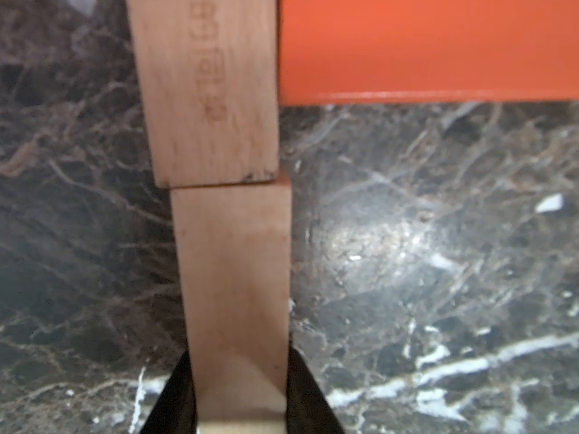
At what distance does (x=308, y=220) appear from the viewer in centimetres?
8.2

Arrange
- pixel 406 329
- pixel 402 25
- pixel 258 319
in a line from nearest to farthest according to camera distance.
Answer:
pixel 402 25
pixel 258 319
pixel 406 329

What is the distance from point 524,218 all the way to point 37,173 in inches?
4.91

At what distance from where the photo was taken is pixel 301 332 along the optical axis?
9.7 cm

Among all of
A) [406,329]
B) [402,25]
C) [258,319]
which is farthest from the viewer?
[406,329]

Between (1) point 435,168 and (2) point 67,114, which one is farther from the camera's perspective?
(1) point 435,168

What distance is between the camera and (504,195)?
0.088 m

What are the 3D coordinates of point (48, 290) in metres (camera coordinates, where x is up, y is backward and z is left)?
(-0.020, -0.078, 0.068)

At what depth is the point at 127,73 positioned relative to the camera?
2.36 inches

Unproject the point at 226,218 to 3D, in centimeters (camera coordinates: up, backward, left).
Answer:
(0.0, -6.2, 1.3)

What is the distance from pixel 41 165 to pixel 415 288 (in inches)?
4.10

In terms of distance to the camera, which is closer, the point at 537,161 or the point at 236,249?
the point at 236,249

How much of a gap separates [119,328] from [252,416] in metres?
0.045

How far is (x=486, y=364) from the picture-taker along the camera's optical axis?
113 millimetres

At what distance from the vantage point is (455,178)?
0.084m

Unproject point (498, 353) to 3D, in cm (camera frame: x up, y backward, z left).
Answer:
(-3.9, -11.1, -6.4)

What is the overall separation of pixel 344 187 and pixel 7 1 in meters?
0.083

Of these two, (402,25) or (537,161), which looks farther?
(537,161)

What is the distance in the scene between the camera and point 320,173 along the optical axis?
7.7cm

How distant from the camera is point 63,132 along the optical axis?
0.062m

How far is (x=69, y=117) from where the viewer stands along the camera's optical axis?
6.1cm

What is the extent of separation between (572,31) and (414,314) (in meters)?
0.071

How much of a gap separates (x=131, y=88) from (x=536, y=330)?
13.2 cm
